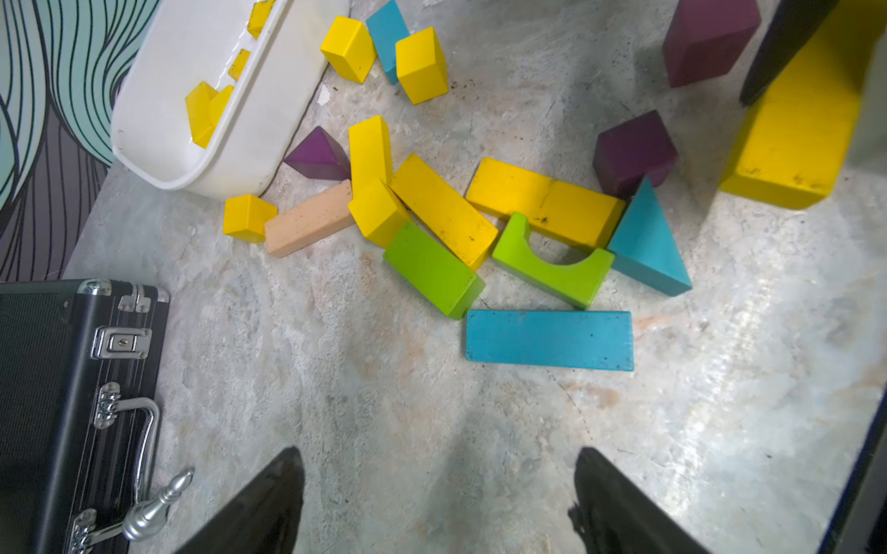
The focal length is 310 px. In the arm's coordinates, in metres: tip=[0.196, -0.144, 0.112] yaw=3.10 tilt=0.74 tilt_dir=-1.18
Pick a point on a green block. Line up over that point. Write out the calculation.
Green block: at (435, 272)
Spot straight below the gripper: (500, 401)
Error right in the picture ≈ -0.031 m
Error up in the picture ≈ 0.074 m
Picture right, in the arm's axes = (cos(yaw), sin(yaw)) = (cos(3.10), sin(3.10)) = (-0.999, 0.042)
Picture up, in the arm's axes = (-sin(yaw), cos(yaw)) = (-0.042, -0.999)
Move = error right · picture right + error up · picture up = -0.031 · (-0.999, 0.042) + 0.074 · (-0.042, -0.999) = (0.028, -0.075) m
New position = tip + move = (0.196, -0.144) + (0.028, -0.075) = (0.224, -0.219) m
Length of the move = √(0.028² + (-0.075)²) = 0.080 m
Lined up to begin with (within 0.02 m)? 0.080 ≥ 0.02, so no
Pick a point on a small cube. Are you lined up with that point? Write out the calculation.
Small cube: at (423, 79)
Spot straight below the gripper: (500, 401)
Error right in the picture ≈ -0.043 m
Error up in the picture ≈ 0.211 m
Picture right, in the arm's axes = (cos(yaw), sin(yaw)) = (cos(3.10), sin(3.10)) = (-0.999, 0.042)
Picture up, in the arm's axes = (-sin(yaw), cos(yaw)) = (-0.042, -0.999)
Move = error right · picture right + error up · picture up = -0.043 · (-0.999, 0.042) + 0.211 · (-0.042, -0.999) = (0.034, -0.213) m
New position = tip + move = (0.196, -0.144) + (0.034, -0.213) = (0.230, -0.357) m
Length of the move = √(0.034² + (-0.213)²) = 0.216 m
Lined up (within 0.02 m)? 0.216 ≥ 0.02, so no
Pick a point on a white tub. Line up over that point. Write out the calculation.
White tub: at (195, 39)
Spot straight below the gripper: (500, 401)
Error right in the picture ≈ -0.283 m
Error up in the picture ≈ 0.317 m
Picture right, in the arm's axes = (cos(yaw), sin(yaw)) = (cos(3.10), sin(3.10)) = (-0.999, 0.042)
Picture up, in the arm's axes = (-sin(yaw), cos(yaw)) = (-0.042, -0.999)
Move = error right · picture right + error up · picture up = -0.283 · (-0.999, 0.042) + 0.317 · (-0.042, -0.999) = (0.269, -0.329) m
New position = tip + move = (0.196, -0.144) + (0.269, -0.329) = (0.465, -0.473) m
Length of the move = √(0.269² + (-0.329)²) = 0.425 m
Lined up to begin with (within 0.02 m)? 0.425 ≥ 0.02, so no
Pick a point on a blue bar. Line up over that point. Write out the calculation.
Blue bar: at (561, 339)
Spot straight below the gripper: (500, 401)
Error right in the picture ≈ 0.038 m
Error up in the picture ≈ 0.035 m
Picture right, in the arm's axes = (cos(yaw), sin(yaw)) = (cos(3.10), sin(3.10)) = (-0.999, 0.042)
Picture up, in the arm's axes = (-sin(yaw), cos(yaw)) = (-0.042, -0.999)
Move = error right · picture right + error up · picture up = 0.038 · (-0.999, 0.042) + 0.035 · (-0.042, -0.999) = (-0.039, -0.033) m
New position = tip + move = (0.196, -0.144) + (-0.039, -0.033) = (0.157, -0.177) m
Length of the move = √((-0.039)² + (-0.033)²) = 0.051 m
Lined up to begin with (within 0.02 m)? 0.051 ≥ 0.02, so no
